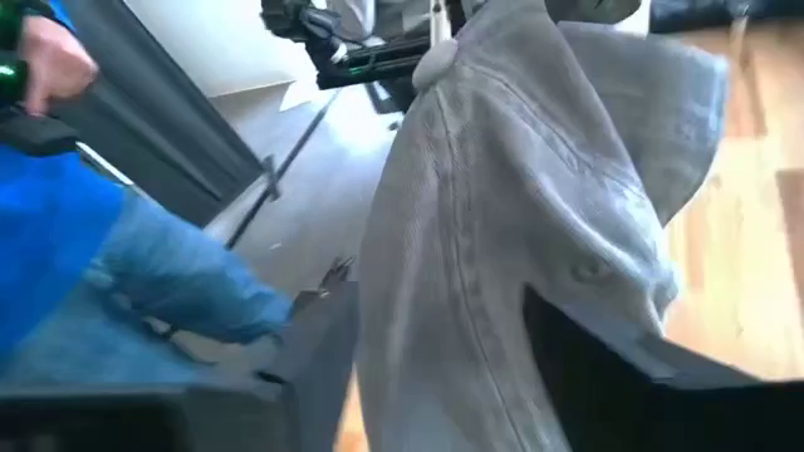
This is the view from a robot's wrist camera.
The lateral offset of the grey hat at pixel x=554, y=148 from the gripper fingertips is 2.9 centimeters to the right.
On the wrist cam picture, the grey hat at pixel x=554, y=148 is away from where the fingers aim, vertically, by 3.7 centimeters up.
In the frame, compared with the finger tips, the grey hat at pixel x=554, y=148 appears higher.
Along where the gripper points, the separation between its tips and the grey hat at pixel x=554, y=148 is 1.4 centimeters.
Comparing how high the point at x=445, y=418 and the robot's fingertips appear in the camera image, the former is lower.
